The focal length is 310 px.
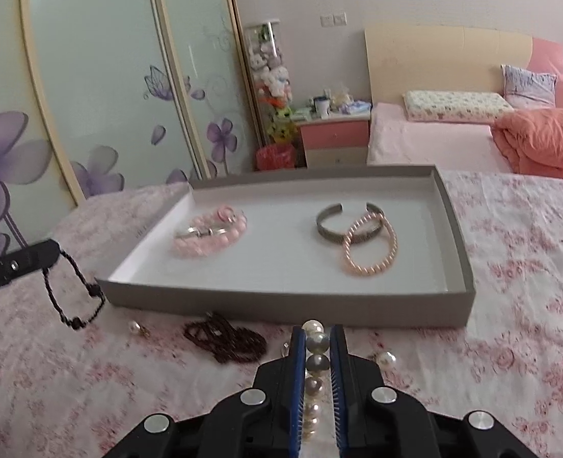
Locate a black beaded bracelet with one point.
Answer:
(73, 294)

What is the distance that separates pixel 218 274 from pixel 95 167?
41.83 inches

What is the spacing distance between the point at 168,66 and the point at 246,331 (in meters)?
1.61

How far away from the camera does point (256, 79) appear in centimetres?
202.4

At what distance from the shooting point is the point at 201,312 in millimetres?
241

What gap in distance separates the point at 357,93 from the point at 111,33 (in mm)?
1642

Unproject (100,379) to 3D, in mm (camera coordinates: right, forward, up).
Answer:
(-154, 208, -118)

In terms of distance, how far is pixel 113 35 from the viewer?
1.03 metres

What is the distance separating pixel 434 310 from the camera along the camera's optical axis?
6.91 inches

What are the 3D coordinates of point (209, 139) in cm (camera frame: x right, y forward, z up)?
(-43.0, 178.2, 53.0)

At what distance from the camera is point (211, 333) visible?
0.22 metres

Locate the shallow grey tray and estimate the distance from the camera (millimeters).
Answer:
(298, 299), 199 millimeters

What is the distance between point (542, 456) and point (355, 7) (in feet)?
7.65

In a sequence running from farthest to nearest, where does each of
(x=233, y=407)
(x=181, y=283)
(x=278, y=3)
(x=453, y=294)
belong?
1. (x=278, y=3)
2. (x=181, y=283)
3. (x=453, y=294)
4. (x=233, y=407)

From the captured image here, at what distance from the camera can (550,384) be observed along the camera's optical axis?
0.395ft

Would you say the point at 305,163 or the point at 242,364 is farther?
the point at 305,163

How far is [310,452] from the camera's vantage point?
13.8cm

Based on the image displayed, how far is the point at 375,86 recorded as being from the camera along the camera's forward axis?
1911mm

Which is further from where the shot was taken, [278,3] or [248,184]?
[278,3]
